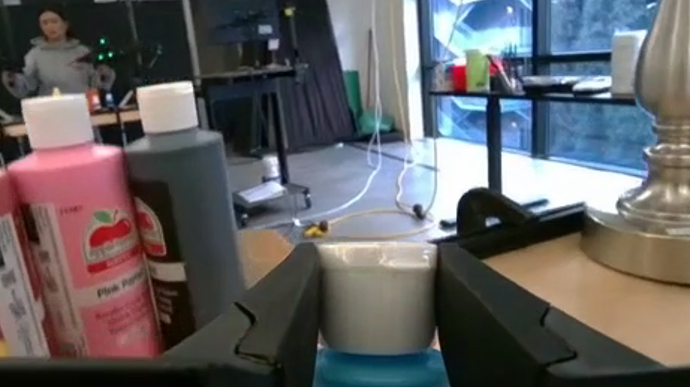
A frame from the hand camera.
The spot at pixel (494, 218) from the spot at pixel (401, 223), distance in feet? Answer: 8.0 feet
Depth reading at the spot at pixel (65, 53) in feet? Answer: 8.7 feet
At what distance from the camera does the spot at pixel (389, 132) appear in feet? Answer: 17.2 feet
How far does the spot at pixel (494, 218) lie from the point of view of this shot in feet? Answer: 1.4 feet
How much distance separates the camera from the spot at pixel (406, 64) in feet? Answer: 16.9 feet
